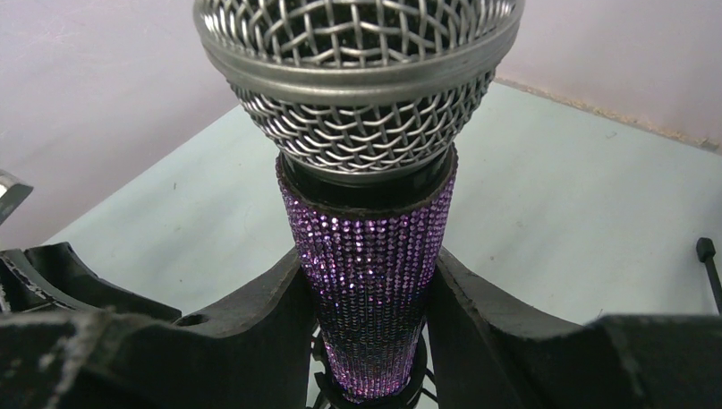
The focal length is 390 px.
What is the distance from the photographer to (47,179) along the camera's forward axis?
607 mm

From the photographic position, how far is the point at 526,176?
44.2 centimetres

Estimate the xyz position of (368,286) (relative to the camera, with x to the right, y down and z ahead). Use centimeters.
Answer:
(0.2, 2.1, 9.7)

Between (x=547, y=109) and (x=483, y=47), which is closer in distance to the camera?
(x=483, y=47)

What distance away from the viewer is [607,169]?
42.0 centimetres

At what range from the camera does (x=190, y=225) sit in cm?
53.0

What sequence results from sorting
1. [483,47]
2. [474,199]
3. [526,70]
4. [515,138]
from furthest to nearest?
[526,70] > [515,138] > [474,199] > [483,47]

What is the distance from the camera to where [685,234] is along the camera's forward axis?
35.4 centimetres

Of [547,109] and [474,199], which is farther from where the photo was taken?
[547,109]

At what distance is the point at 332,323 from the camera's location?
117 millimetres

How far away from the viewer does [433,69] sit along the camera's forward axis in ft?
0.188

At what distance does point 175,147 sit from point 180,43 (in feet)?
0.602

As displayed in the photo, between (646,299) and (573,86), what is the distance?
29.6 centimetres

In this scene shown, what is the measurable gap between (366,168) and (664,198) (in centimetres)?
43.9

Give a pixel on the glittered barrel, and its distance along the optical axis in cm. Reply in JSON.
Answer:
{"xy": [369, 246], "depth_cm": 8.5}

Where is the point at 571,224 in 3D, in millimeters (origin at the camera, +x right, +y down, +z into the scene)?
(218, 20, 391)

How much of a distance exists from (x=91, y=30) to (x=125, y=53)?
0.050m

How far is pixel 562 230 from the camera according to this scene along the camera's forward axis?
0.389m
